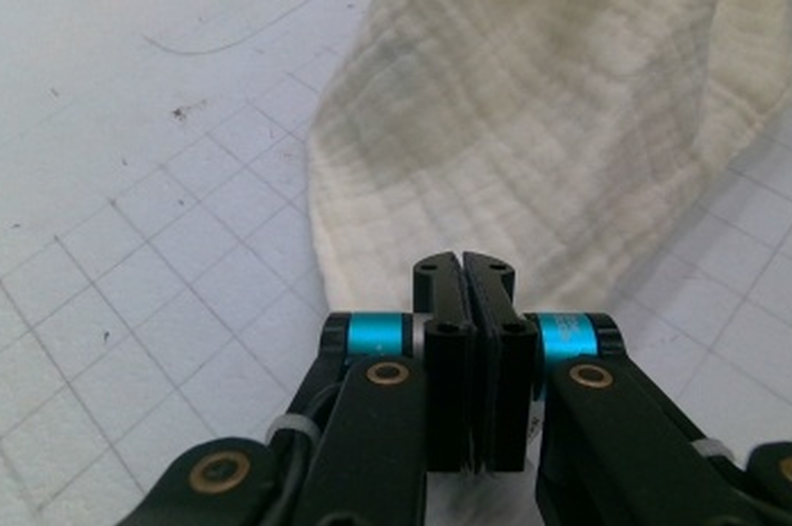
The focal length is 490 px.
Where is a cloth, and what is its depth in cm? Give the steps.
Location: (543, 125)
Edges: (309, 155), (738, 155)
Size in the image = 738 - 309 = 429 px
Real size: about 13.9 cm
Distance from the camera = focal length * real size / size in the image = 490 * 13.9 / 429 = 15.9 cm
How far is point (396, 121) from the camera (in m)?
0.144
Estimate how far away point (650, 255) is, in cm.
13.7
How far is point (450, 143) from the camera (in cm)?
14.7
